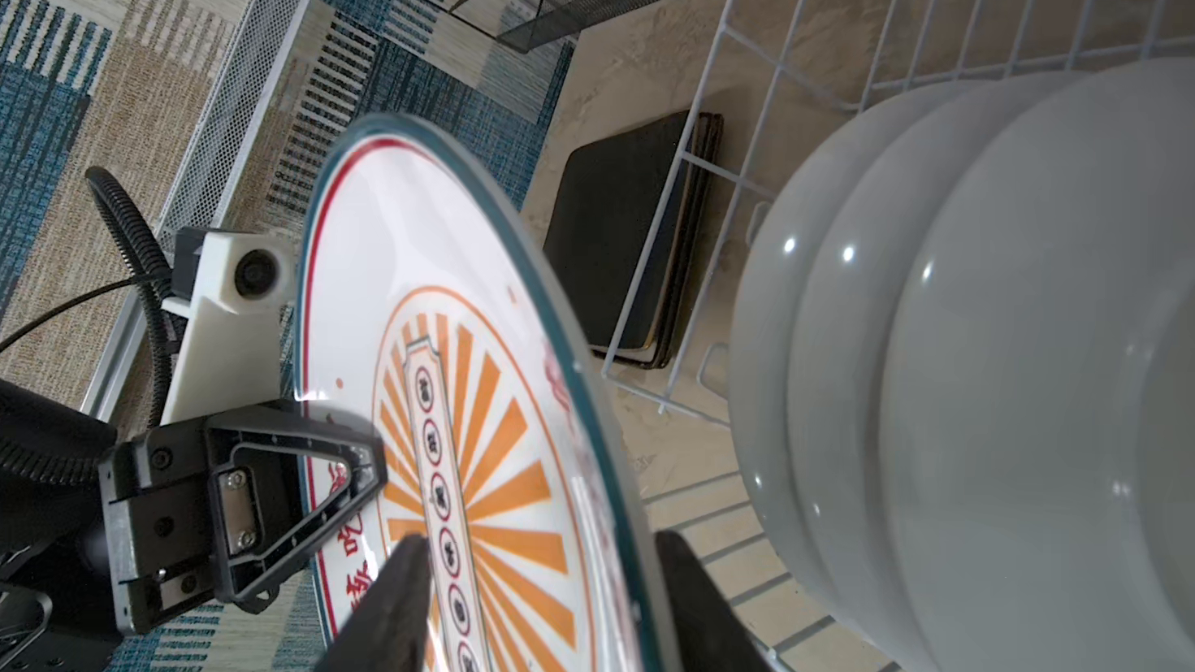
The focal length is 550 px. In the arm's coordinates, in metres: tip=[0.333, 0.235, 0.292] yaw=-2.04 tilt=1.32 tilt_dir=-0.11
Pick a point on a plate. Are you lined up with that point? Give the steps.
Plate: at (438, 335)
Where the gripper would land if lowered vertically: (594, 577)
Error right in the picture ≈ -0.035 m
Error up in the picture ≈ 0.057 m
Picture right, in the arm's axes = (cos(yaw), sin(yaw)) = (cos(-2.04), sin(-2.04)) = (-0.452, -0.892)
Picture up, in the arm's axes = (-sin(yaw), cos(yaw)) = (0.892, -0.452)
Move = error right · picture right + error up · picture up = -0.035 · (-0.452, -0.892) + 0.057 · (0.892, -0.452) = (0.067, 0.005) m
Target = tip + move = (0.333, 0.235) + (0.067, 0.005) = (0.400, 0.240) m
Distance to move = √(0.067² + 0.005²) = 0.067 m
Lined up (within 0.02 m)? 0.067 ≥ 0.02, so no
